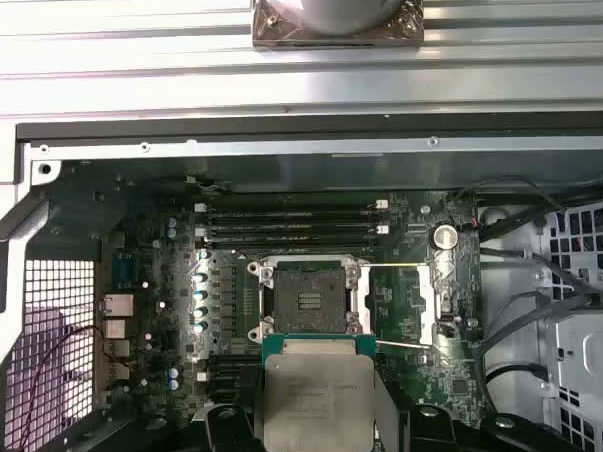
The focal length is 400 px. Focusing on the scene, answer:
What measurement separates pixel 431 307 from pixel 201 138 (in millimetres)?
195

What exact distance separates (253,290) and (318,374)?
181mm

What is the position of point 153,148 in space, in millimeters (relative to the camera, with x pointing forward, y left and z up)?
(191, 72, 37)

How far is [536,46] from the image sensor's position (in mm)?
373

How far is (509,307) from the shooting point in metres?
0.34

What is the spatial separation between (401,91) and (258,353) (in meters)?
0.27

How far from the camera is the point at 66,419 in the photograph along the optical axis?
0.836ft

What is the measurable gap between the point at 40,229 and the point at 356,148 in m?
0.17

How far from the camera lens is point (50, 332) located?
0.24m

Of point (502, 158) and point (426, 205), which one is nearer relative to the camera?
point (502, 158)

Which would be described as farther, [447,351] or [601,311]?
[447,351]

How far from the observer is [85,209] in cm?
24.4

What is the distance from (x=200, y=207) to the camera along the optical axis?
32.0cm

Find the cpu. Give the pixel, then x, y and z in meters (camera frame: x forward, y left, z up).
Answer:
(318, 397), at (0.154, -0.007, -0.067)

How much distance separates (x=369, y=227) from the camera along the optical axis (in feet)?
1.08

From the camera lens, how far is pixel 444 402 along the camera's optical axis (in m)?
0.32

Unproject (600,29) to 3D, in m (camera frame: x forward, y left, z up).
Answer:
(0.372, -0.277, 0.182)

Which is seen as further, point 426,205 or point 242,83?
point 242,83
